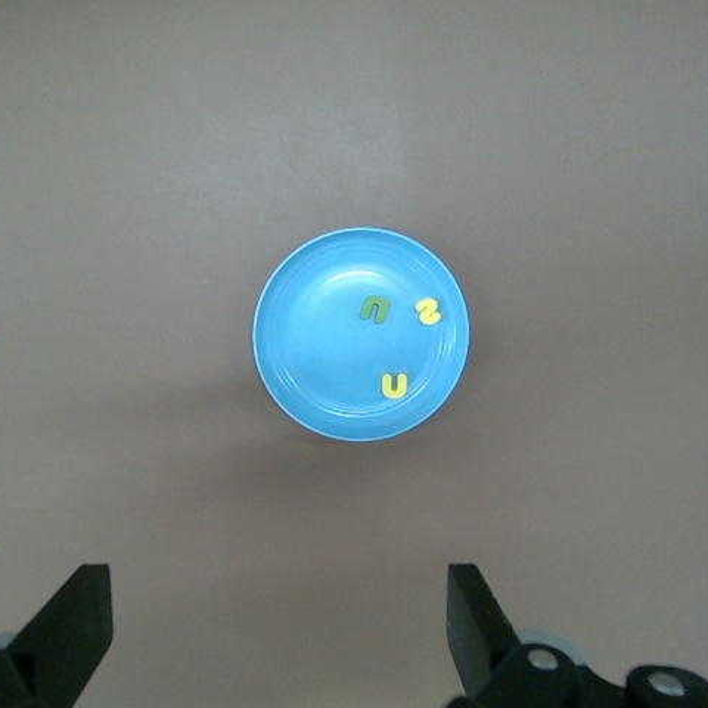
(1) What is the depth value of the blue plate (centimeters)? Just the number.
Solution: 53.9
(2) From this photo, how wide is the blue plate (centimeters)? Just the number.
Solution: 19.7
